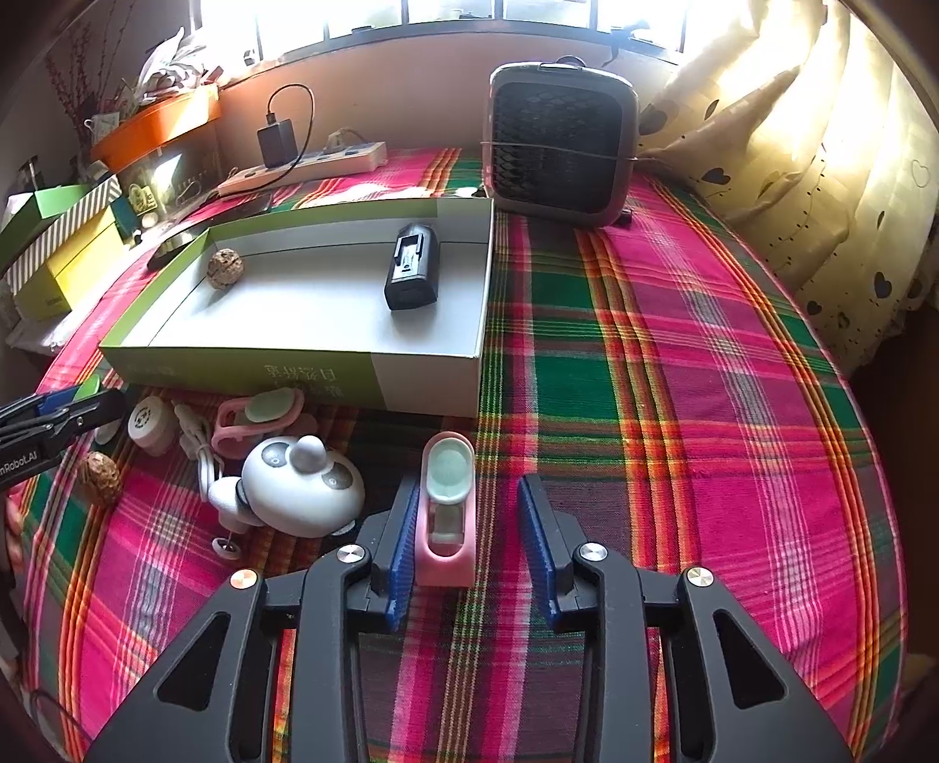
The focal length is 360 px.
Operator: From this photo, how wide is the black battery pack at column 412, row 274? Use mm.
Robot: 26 mm.
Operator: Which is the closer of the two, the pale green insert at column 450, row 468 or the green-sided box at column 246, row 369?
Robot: The pale green insert.
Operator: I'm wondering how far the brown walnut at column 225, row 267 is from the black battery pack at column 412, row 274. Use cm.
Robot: 14.7 cm.
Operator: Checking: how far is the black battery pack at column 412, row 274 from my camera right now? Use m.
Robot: 0.179 m.
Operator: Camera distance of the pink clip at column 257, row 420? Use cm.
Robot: 12.2 cm.
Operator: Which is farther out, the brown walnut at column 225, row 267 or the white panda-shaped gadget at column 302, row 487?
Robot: The brown walnut.
